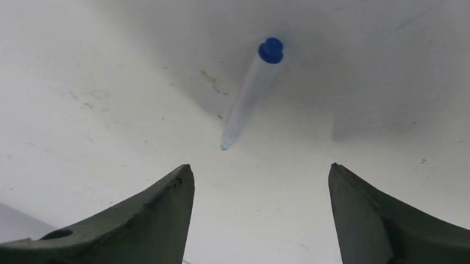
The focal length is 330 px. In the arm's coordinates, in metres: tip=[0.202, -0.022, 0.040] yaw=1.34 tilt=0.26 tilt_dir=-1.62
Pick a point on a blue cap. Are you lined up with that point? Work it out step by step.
Blue cap: at (271, 49)
Where the gripper would land: (277, 126)
Error right in the picture ≈ -0.003 m
Error up in the picture ≈ 0.052 m
Picture right, in the arm's axes = (cos(yaw), sin(yaw)) = (cos(1.34), sin(1.34)) = (0.229, 0.973)
Picture up, in the arm's axes = (-sin(yaw), cos(yaw)) = (-0.973, 0.229)
Move = error right * picture right + error up * picture up = -0.003 * (0.229, 0.973) + 0.052 * (-0.973, 0.229) = (-0.051, 0.009) m
Target = tip + move = (0.202, -0.022) + (-0.051, 0.009) = (0.151, -0.013) m
Length of the move = sqrt((-0.051)^2 + 0.009^2) = 0.052 m
Lined up (within 0.02 m)? 0.052 >= 0.02, so no
